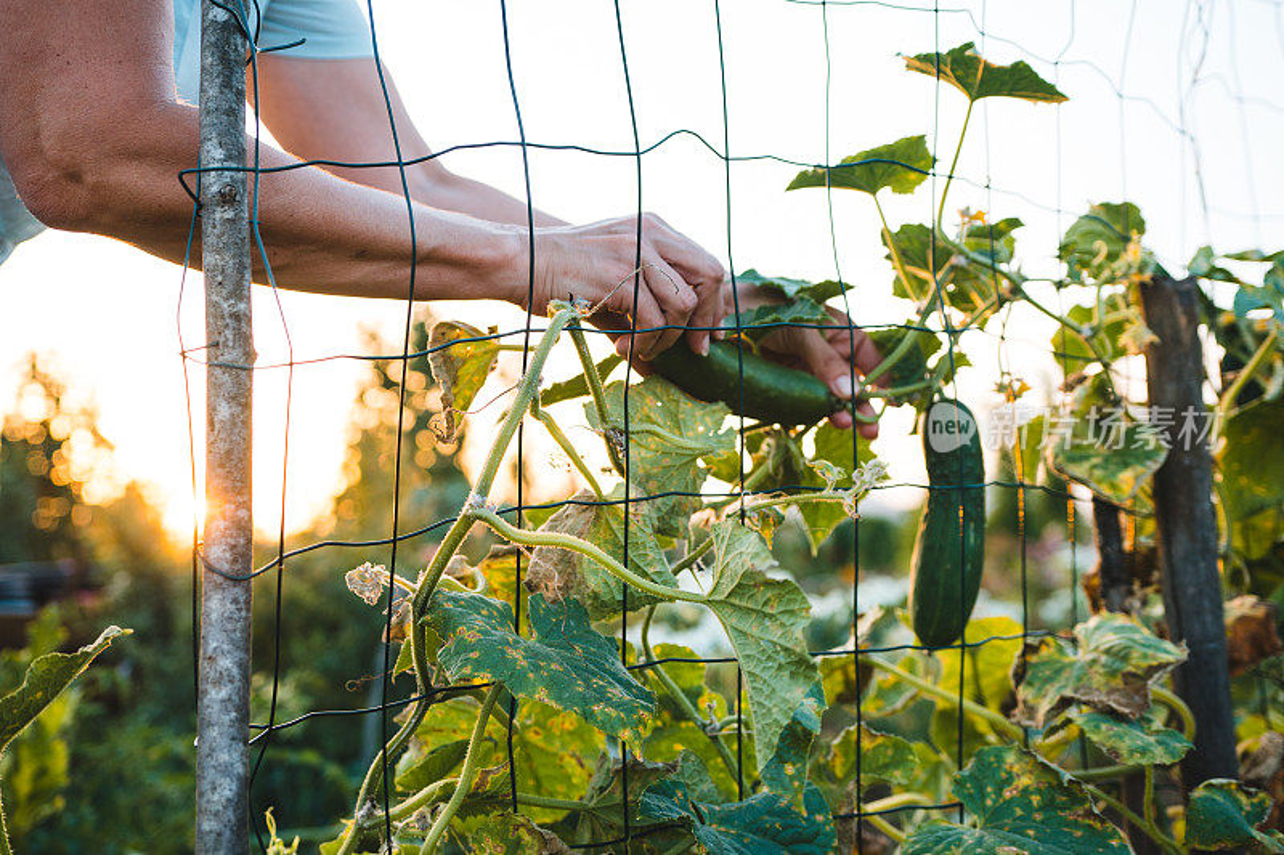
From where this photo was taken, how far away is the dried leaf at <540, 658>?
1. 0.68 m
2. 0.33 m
1

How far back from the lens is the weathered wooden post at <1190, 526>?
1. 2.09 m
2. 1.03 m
2

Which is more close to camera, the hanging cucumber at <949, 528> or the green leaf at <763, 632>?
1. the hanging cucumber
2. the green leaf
2

